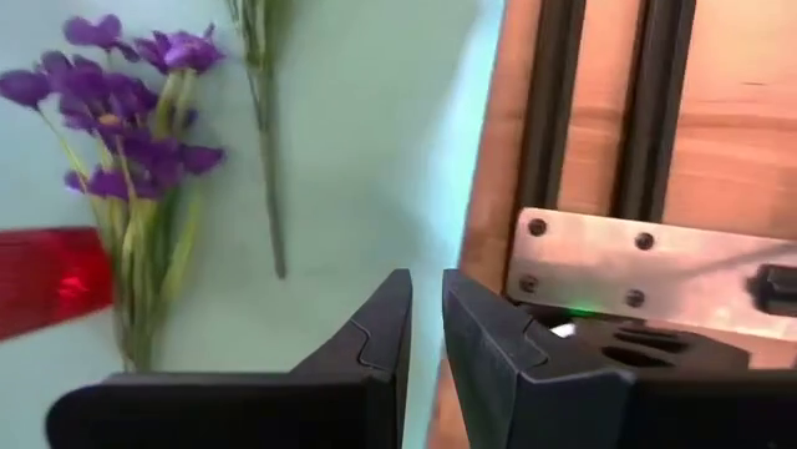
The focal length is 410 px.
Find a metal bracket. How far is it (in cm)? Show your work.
Position in the image: (623, 270)
Endpoints: (510, 256), (747, 286)
Apparent size = √((747 − 510)² + (286 − 256)²) = 239 px
Actual size ≈ 12.3 cm
Distance = focal length × actual size ÷ apparent size = 410 × 12.3 ÷ 239 = 21.1 cm
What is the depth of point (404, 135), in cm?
24.2
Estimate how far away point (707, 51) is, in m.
0.224
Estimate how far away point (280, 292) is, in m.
0.262
